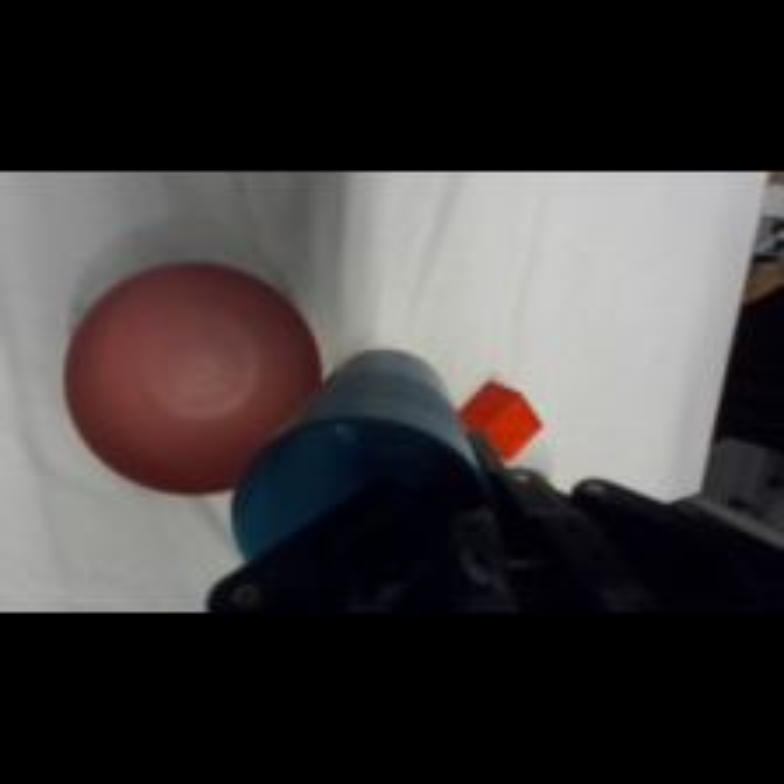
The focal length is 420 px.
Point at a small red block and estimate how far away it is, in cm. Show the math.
Pixel: (498, 411)
Opposite edges: (479, 397), (526, 439)
Size in pixels = sqrt((526 - 479)**2 + (439 - 397)**2) = 63 px
Real size ~ 6.7 cm
Distance from the camera = focal length * real size / size in pixels = 420 * 6.7 / 63 = 44.7 cm
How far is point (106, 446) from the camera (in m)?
0.300
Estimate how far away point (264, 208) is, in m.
0.345
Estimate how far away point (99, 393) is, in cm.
30.4
